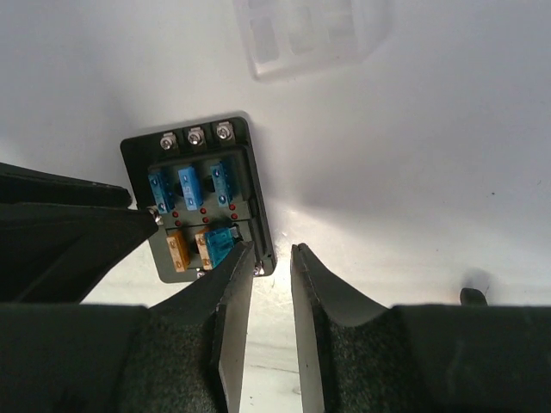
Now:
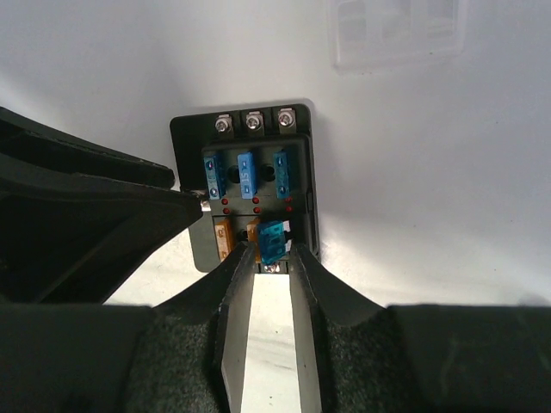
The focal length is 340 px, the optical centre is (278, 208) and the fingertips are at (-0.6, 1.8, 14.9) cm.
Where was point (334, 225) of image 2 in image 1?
[284, 227]
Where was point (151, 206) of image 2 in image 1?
[103, 224]
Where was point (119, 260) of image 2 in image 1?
[77, 278]
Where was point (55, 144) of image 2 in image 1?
[3, 177]
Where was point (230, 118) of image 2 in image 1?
[174, 136]
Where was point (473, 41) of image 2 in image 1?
[377, 41]
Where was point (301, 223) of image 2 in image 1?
[248, 228]
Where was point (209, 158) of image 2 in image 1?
[153, 176]
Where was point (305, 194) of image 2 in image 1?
[247, 200]
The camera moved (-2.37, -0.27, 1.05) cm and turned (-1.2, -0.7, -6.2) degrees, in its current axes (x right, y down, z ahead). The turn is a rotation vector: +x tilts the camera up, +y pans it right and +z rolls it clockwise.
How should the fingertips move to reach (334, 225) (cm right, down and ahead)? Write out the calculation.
Same point in image 1: (284, 227)
Lens distortion: small
Corrected for the turn = (284, 227) rotated by (1.2, 0.7, 6.2) degrees = (286, 221)
Shift in x = 286 − 334 = -48 px
Pixels from centre = 286 − 278 = 8 px
Depth = (focal length × move right − pixels from centre × move ahead) ÷ shift = (340 × (-2.37) − 8 × 1.05) ÷ (-48) = (-805.8 − 8.4) ÷ (-48) = -814.2 ÷ (-48) = 17.0 cm
Right of the camera = (x − centre x) × depth ÷ focal length = (334 − 278) × 17.0 ÷ 340 = 2.8 cm
Down from the camera = (y − centre y) × depth ÷ focal length = (225 − 208) × 17.0 ÷ 340 = 0.8 cm
From the fingertips = (right, down, depth) − fingertips = (2.8, 0.8, 17.0) − (-0.6, 1.8, 14.9) = (3.4, -1.0, 2.1) cm
If I closed now, would that point be between the fingertips? no
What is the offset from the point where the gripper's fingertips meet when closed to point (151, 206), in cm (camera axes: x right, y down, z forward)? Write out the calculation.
Same point in image 1: (103, 224)
Lens distortion: small
Corrected for the turn = (103, 224) rotated by (1.2, 0.7, 6.2) degrees = (108, 198)
Shift in x = 108 − 151 = -43 px
Pixels from centre = 108 − 278 = -170 px
Depth = (focal length × move right − pixels from centre × move ahead) ÷ shift = (340 × (-2.37) − (-170) × 1.05) ÷ (-43) = (-805.8 − (-178.5)) ÷ (-43) = -627.3 ÷ (-43) = 14.6 cm
Right of the camera = (x − centre x) × depth ÷ focal length = (151 − 278) × 14.6 ÷ 340 = -5.5 cm
Down from the camera = (y − centre y) × depth ÷ focal length = (206 − 208) × 14.6 ÷ 340 = -0.1 cm
From the fingertips = (right, down, depth) − fingertips = (-5.5, -0.1, 14.6) − (-0.6, 1.8, 14.9) = (-4.9, -1.9, -0.3) cm
If I closed now, would that point be between the fingertips? maybe
